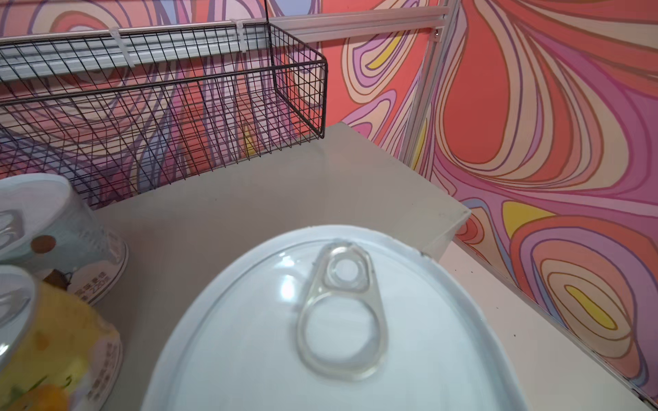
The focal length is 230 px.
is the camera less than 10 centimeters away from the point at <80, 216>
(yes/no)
no

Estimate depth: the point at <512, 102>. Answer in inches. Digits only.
18.5

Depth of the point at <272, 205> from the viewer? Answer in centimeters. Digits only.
22.6

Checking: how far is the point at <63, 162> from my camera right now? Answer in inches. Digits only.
12.4

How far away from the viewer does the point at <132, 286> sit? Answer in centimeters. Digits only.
16.9

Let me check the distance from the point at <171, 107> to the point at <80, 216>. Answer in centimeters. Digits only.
26.1

